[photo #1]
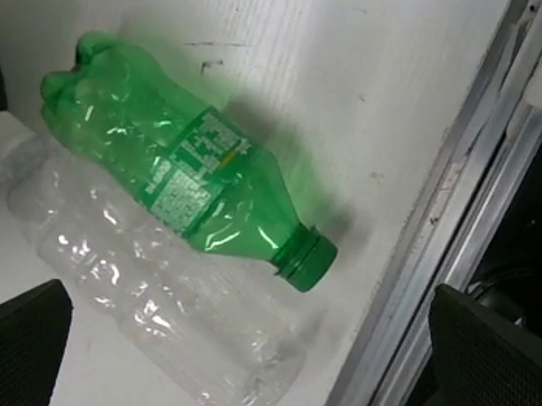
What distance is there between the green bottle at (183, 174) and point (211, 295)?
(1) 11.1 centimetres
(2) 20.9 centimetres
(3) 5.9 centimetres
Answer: 1
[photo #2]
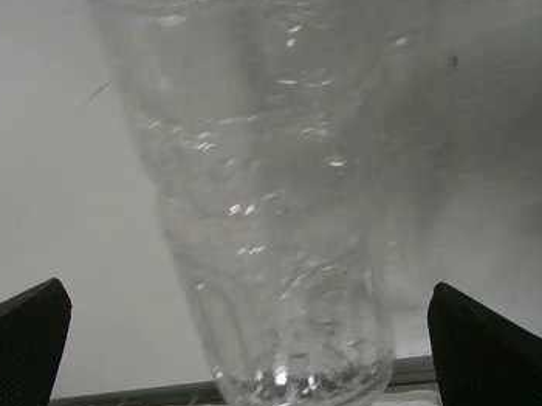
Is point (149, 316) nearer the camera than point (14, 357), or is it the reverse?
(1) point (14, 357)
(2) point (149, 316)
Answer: 1
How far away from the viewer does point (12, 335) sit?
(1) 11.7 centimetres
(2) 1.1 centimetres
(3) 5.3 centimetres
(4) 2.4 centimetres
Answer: 1
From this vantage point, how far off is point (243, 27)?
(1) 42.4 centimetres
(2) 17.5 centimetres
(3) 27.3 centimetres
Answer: 2
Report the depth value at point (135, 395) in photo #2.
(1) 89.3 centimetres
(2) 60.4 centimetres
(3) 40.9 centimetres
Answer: 3
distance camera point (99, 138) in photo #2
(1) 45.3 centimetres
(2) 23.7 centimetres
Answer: 2
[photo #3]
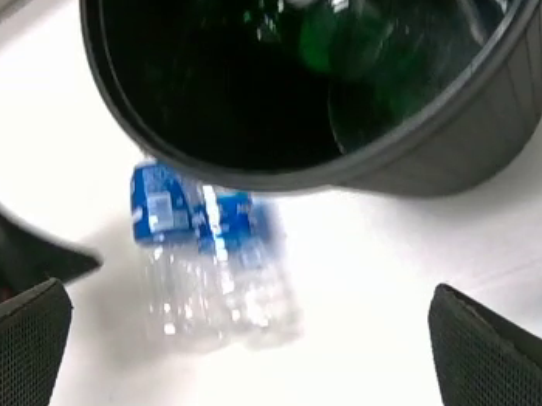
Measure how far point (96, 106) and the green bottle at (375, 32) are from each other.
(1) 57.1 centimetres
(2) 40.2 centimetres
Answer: 2
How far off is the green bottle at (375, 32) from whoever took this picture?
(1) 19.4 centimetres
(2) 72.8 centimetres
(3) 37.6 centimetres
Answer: 3
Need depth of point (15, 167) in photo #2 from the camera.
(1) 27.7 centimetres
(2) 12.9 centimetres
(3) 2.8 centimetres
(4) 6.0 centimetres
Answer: 1
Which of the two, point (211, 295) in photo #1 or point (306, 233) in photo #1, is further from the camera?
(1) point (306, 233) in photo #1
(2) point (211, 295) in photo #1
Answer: 2
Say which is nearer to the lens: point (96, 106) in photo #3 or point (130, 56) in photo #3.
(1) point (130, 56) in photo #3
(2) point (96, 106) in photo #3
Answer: 1
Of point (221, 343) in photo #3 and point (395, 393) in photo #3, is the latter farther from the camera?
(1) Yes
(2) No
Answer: 2
